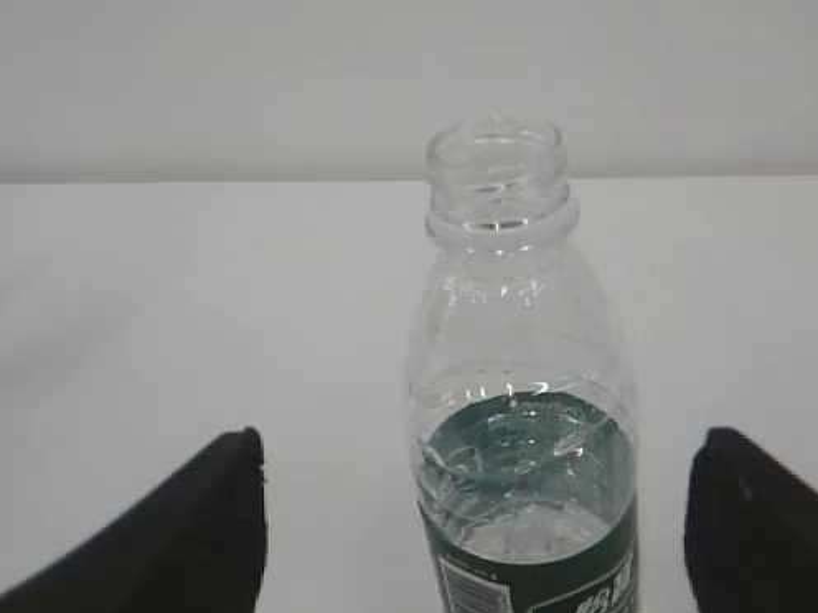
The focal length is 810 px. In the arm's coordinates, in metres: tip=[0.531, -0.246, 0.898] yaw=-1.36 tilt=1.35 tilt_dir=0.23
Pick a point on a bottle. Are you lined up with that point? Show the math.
Bottle: at (523, 514)
Spot straight below the gripper: below the picture
Offset right in the picture ≈ 0.009 m
Offset up in the picture ≈ 0.039 m
Picture right, in the arm's axes = (cos(yaw), sin(yaw)) = (cos(-1.36), sin(-1.36)) = (0.209, -0.978)
Picture up, in the arm's axes = (-sin(yaw), cos(yaw)) = (0.978, 0.209)
Move = offset right × picture right + offset up × picture up = 0.009 × (0.209, -0.978) + 0.039 × (0.978, 0.209) = (0.040, -0.001) m
New position = tip + move = (0.531, -0.246) + (0.040, -0.001) = (0.571, -0.247) m
Distance to move = √(0.040² + (-0.001)²) = 0.040 m
Lined up (within 0.02 m)? 0.040 ≥ 0.02, so no
